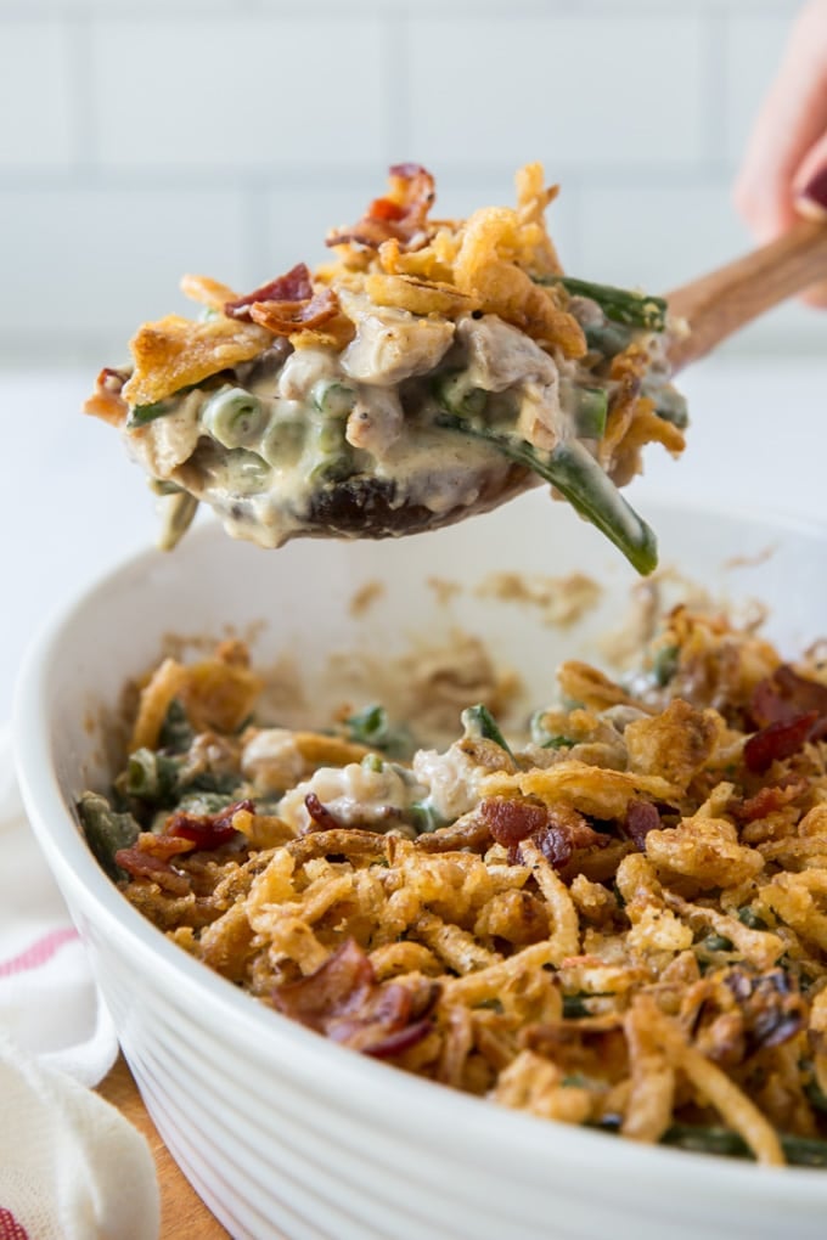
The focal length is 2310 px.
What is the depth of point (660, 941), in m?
0.297
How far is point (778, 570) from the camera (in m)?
0.440
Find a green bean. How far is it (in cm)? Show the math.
Position in the image: (577, 489)
Opposite edges: (440, 415), (656, 548)
Size in the image = sqrt((656 - 440)^2 + (548 - 415)^2) = 254 px
True size: about 3.7 cm
Distance = focal length * true size / size in the image = 2310 * 3.7 / 254 = 33.6 cm
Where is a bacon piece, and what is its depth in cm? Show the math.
Position in the image: (359, 1004)
Opposite edges: (276, 987), (429, 1024)
Size in the image = sqrt((429 - 276)^2 + (1024 - 987)^2) = 157 px
True size: about 1.9 cm
Distance = focal length * true size / size in the image = 2310 * 1.9 / 157 = 28.0 cm
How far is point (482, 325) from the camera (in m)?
0.328
